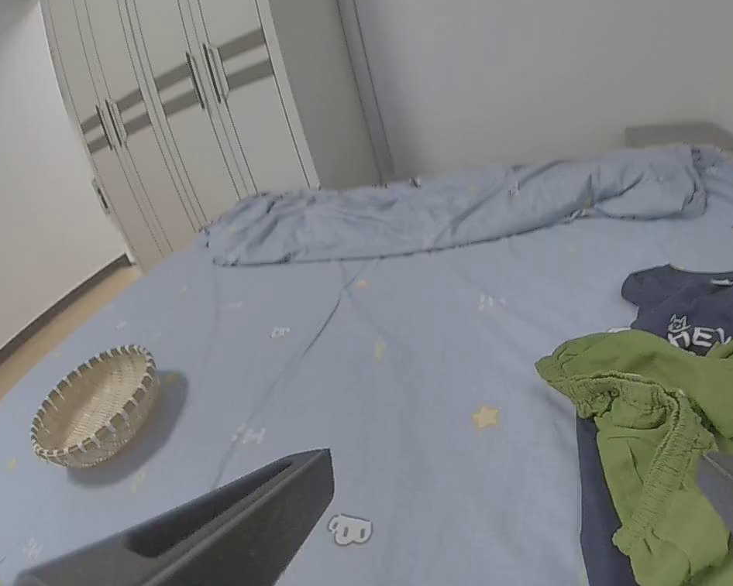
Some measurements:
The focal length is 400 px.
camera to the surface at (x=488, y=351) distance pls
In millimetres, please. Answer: 548 millimetres.
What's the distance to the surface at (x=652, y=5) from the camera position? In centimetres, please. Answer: 106 centimetres.
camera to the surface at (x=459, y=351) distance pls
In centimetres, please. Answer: 57 centimetres.
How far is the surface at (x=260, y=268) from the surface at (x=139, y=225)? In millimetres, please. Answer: 1592 millimetres.
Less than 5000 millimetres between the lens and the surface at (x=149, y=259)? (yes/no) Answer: Yes.
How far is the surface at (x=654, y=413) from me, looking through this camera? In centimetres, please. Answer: 30 centimetres.
